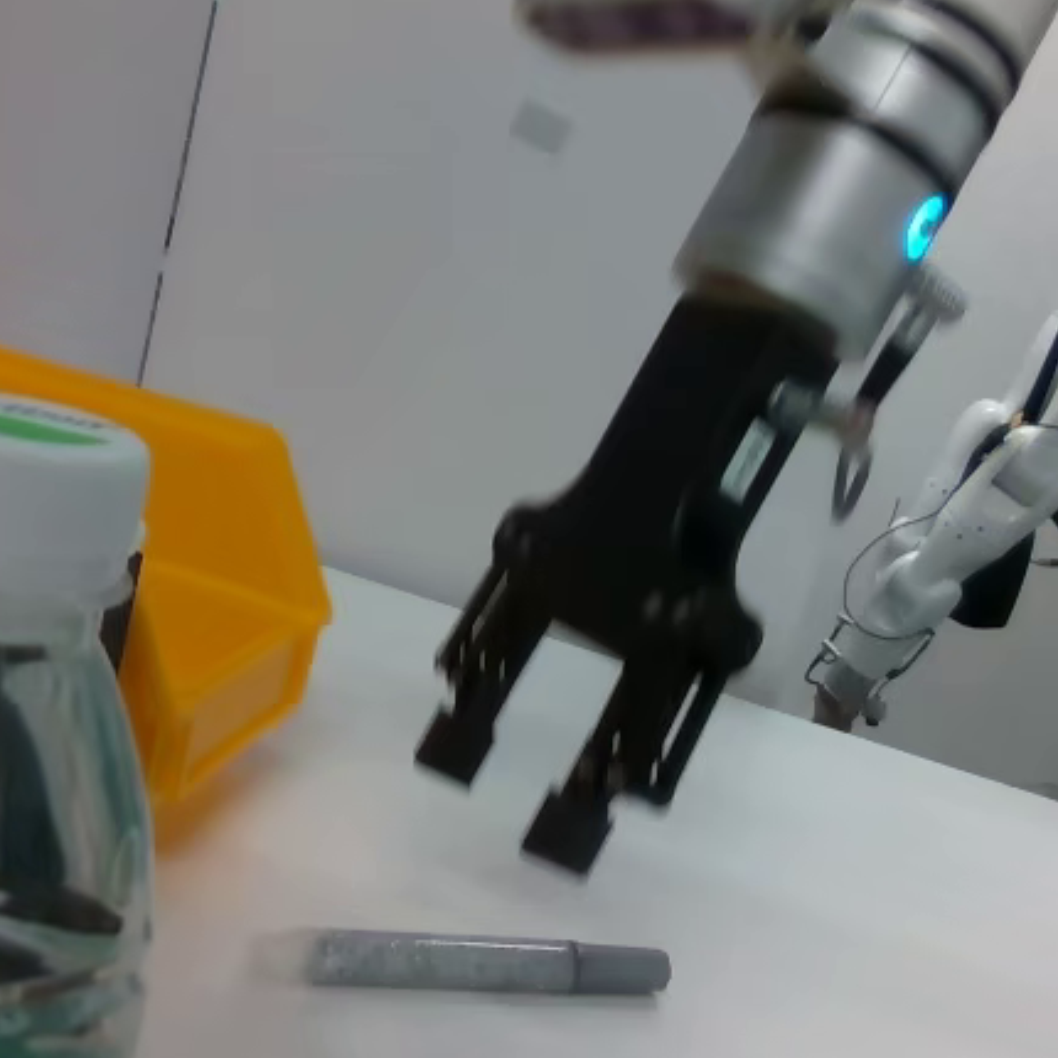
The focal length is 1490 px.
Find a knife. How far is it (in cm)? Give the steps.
Location: (485, 963)
Edges: (259, 955), (669, 971)
Apparent size = √((669 − 259)² + (971 − 955)²) = 410 px
Actual size ≈ 12.5 cm
Distance = focal length × actual size ÷ apparent size = 1490 × 12.5 ÷ 410 = 45.4 cm
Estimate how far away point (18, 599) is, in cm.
17.6
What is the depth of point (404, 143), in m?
0.814
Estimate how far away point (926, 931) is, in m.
0.543
